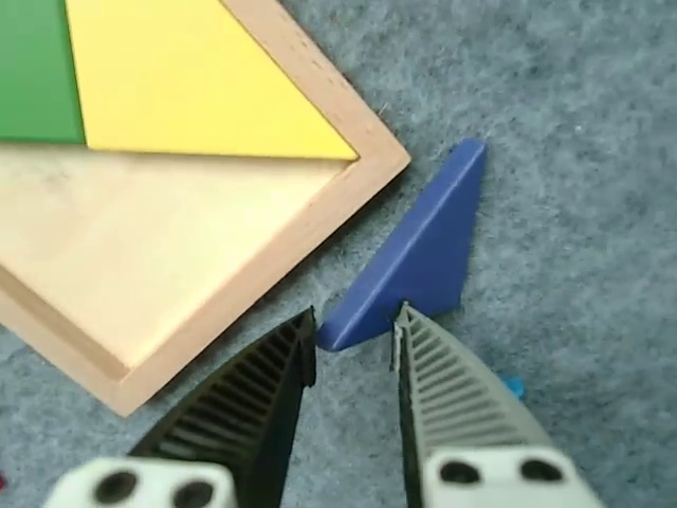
**Question:** Depth reading at pixel x=654, y=39 (inches)? Round it.
**Answer:** 4 inches

**Question:** Depth reading at the dark blue triangle at x=423, y=249 (inches)? Round it.
**Answer:** 5 inches

**Question:** Depth reading at pixel x=571, y=180 (inches)? Round it.
**Answer:** 5 inches

**Question:** Depth reading at pixel x=655, y=287 (inches)? Round it.
**Answer:** 5 inches

